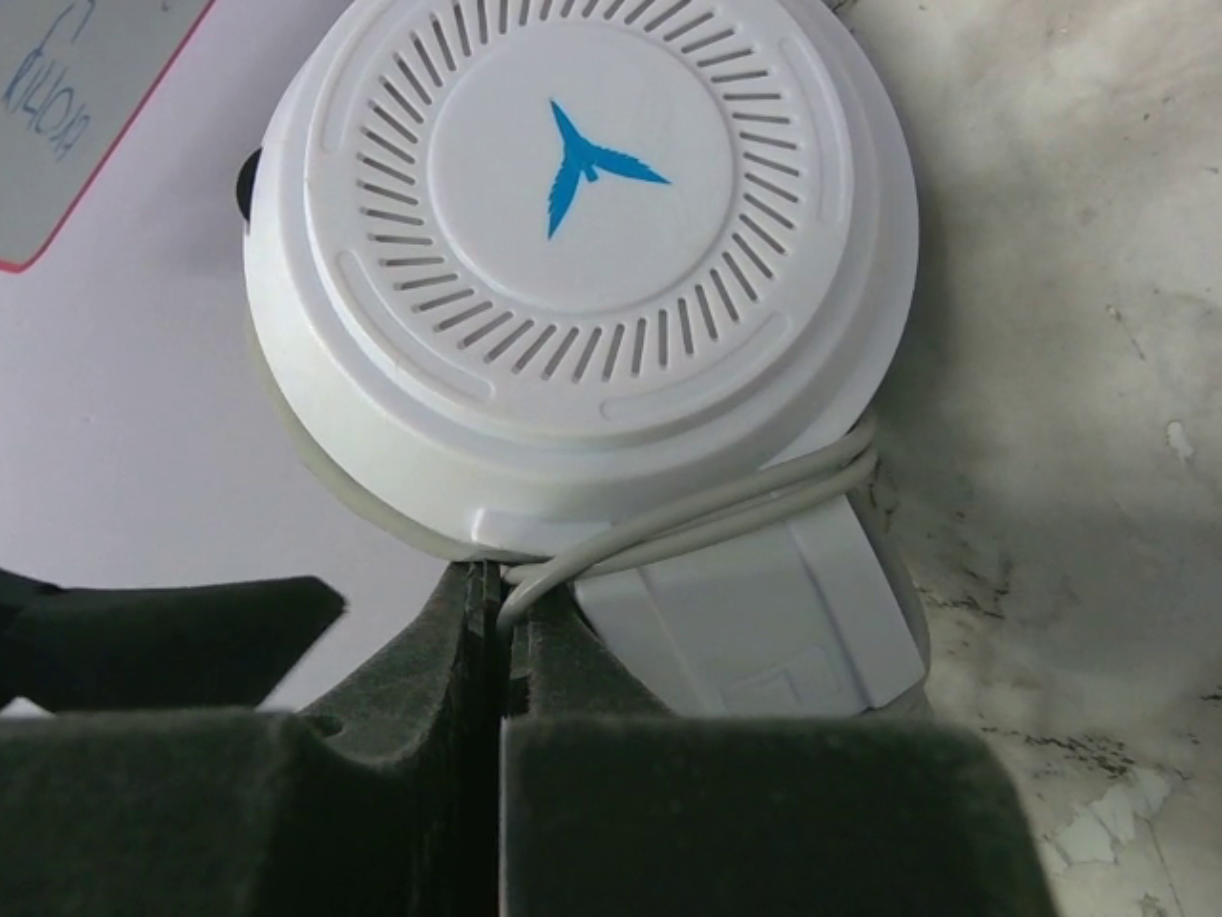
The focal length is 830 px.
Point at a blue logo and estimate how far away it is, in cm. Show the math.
Location: (587, 157)
Edges: (559, 169), (655, 173)
Apparent size = sqrt((655 - 559)**2 + (173 - 169)**2) = 96 px
True size ~ 1.3 cm
Distance from the camera = focal length * true size / apparent size = 830 * 1.3 / 96 = 11.2 cm
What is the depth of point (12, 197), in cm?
40.6
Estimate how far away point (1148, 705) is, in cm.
11.4
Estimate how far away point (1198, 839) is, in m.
0.112
